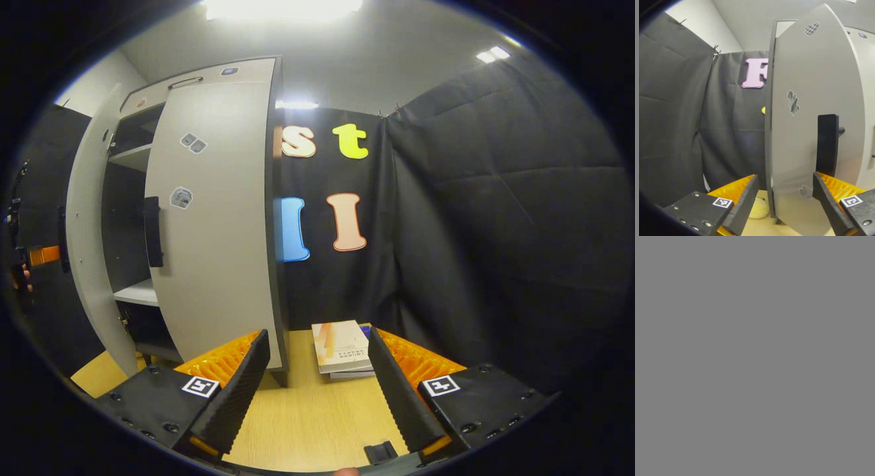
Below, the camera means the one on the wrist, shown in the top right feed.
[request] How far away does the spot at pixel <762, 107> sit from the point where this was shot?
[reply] 0.878 m.
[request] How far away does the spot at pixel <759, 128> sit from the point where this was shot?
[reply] 0.846 m.
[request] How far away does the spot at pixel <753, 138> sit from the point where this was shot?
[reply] 0.840 m.
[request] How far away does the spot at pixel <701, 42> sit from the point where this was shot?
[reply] 0.838 m.
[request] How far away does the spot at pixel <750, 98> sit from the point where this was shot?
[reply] 0.906 m.
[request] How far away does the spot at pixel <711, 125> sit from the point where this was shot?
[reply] 0.886 m.
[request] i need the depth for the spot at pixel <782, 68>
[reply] 0.309 m.
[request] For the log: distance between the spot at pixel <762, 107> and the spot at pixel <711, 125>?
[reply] 0.426 m.
